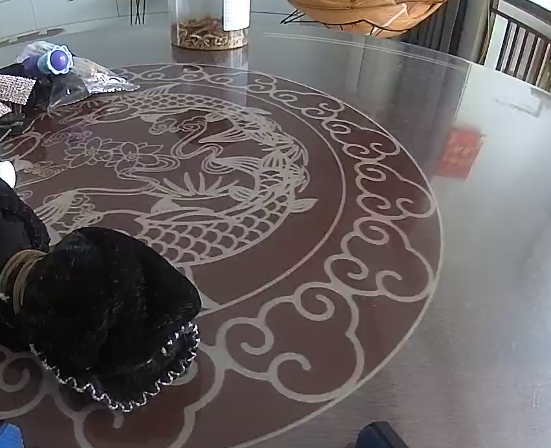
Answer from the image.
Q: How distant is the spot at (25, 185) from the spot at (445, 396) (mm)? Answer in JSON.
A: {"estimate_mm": 224}
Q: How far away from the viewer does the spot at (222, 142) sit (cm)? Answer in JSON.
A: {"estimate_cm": 23.1}
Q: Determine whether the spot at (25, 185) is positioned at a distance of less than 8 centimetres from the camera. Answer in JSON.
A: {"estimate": false}
